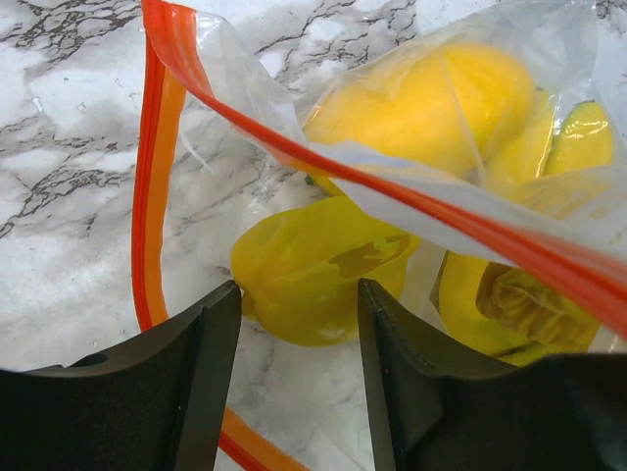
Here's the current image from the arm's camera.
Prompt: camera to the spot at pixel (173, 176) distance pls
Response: 183 mm.

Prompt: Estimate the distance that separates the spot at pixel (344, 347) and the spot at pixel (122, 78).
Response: 171 mm.

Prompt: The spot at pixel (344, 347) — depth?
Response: 200 mm.

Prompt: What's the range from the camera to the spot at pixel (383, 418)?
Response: 92 mm.

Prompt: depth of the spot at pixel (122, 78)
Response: 180 mm.

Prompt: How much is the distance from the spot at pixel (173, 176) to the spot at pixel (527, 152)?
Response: 173 mm.

